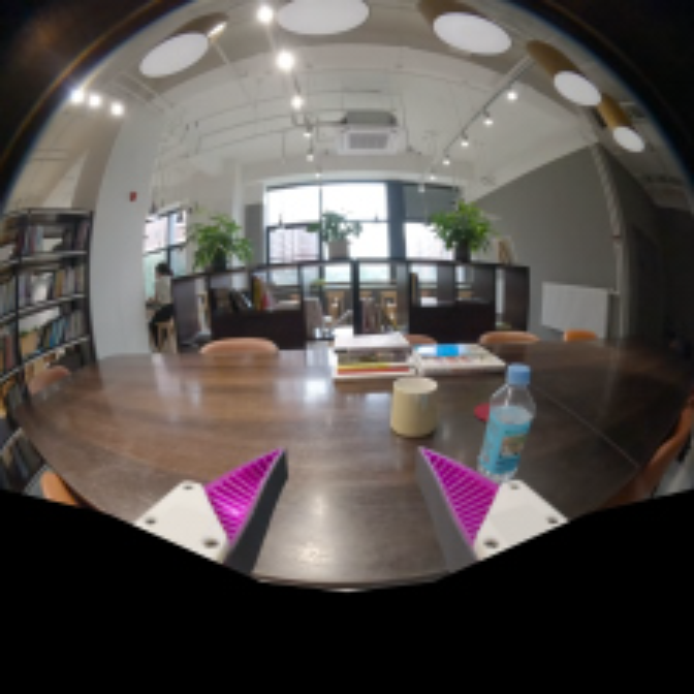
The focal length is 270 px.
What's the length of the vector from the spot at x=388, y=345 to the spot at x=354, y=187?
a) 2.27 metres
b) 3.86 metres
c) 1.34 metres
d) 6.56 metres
d) 6.56 metres
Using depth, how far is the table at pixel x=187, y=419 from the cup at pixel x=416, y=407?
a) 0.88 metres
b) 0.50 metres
b) 0.50 metres
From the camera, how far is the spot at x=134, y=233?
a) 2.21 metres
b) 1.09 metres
a) 2.21 metres
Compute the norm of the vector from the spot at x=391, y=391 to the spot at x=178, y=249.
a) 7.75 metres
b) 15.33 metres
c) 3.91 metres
a) 7.75 metres
